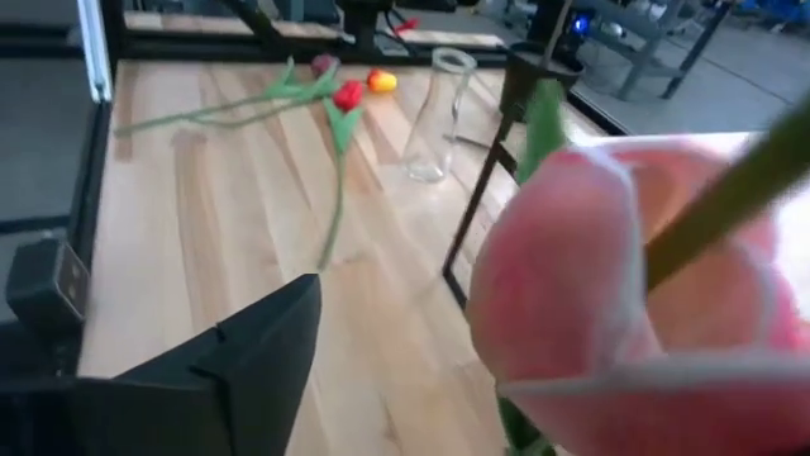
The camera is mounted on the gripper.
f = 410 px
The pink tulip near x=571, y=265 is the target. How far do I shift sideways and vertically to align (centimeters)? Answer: right: 1.5 cm, up: 2.8 cm
